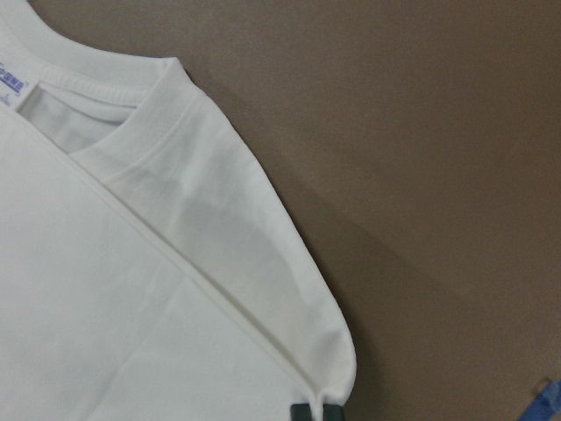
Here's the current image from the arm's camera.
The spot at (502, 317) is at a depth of 18.3 cm.
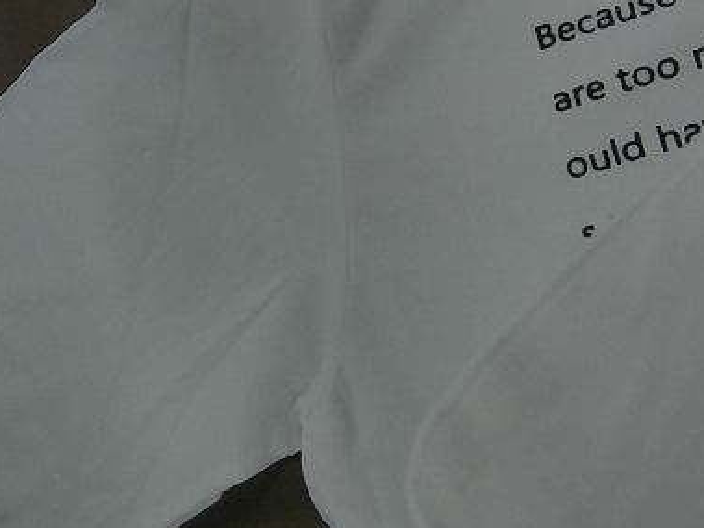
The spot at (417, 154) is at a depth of 30.1 cm.
